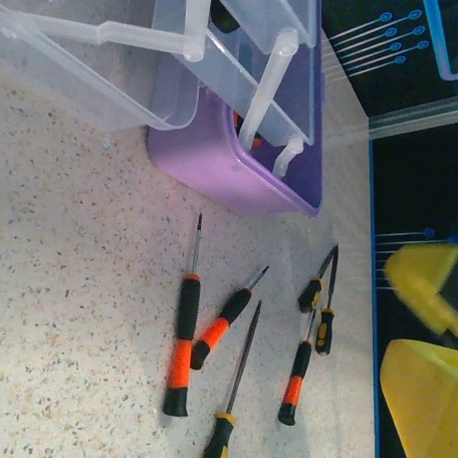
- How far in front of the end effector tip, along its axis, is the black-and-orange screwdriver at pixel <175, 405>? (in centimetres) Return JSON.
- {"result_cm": 10.2}
